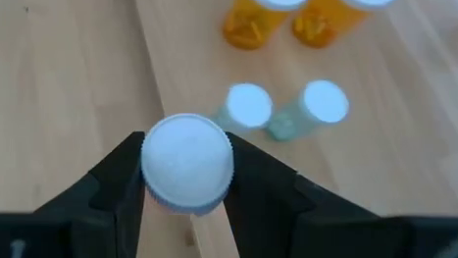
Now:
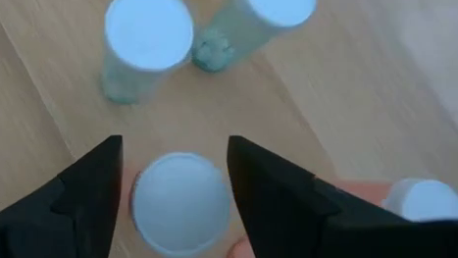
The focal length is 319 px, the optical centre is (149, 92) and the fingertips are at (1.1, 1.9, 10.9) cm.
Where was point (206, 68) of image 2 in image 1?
[274, 136]
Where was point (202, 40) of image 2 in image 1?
[275, 118]
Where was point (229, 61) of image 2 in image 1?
[290, 135]
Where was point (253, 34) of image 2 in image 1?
[307, 122]
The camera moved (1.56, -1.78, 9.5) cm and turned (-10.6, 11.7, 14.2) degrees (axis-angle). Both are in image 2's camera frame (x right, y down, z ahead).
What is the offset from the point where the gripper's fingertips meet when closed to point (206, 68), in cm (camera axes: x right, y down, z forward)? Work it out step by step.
In image 1: (274, 136)
Lens distortion: small
With the camera's turn undone = (274, 136) rotated by (10.6, -11.7, -14.2) degrees = (203, 54)
Disparity in y = 54 − 68 = -14 px
Pixels from centre = 54 − 92 = -38 px
Depth = (focal length × move down − pixels from centre × move ahead) ÷ disparity = (319 × (-1.78) − (-38) × 9.5) ÷ (-14) = (-567.82 − (-361)) ÷ (-14) = -206.82 ÷ (-14) = 14.8 cm
Right of the camera = (x − centre x) × depth ÷ focal length = (206 − 149) × 14.8 ÷ 319 = 2.6 cm
Down from the camera = (y − centre y) × depth ÷ focal length = (68 − 92) × 14.8 ÷ 319 = -1.1 cm
Offset = (right, down, depth) − fingertips = (2.6, -1.1, 14.8) − (1.1, 1.9, 10.9) = (1.5, -3.0, 3.9) cm
If I closed now, would that point be between the fingertips? no
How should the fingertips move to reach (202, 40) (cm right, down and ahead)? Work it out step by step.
In image 1: (275, 118)
Lens distortion: small
With the camera's turn undone = (275, 118) rotated by (10.6, -11.7, -14.2) degrees = (201, 37)
Disparity in y = 37 − 40 = -3 px, too small to triangulate
Depth ≈ 15.0 cm
Right of the camera = (x − centre x) × depth ÷ focal length = (202 − 149) × 15.0 ÷ 319 = 2.5 cm
Down from the camera = (y − centre y) × depth ÷ focal length = (40 − 92) × 15.0 ÷ 319 = -2.4 cm
Offset = (right, down, depth) − fingertips = (2.5, -2.4, 15.0) − (1.1, 1.9, 10.9) = (1.4, -4.3, 4.1) cm
If I closed now, would that point be between the fingertips? no
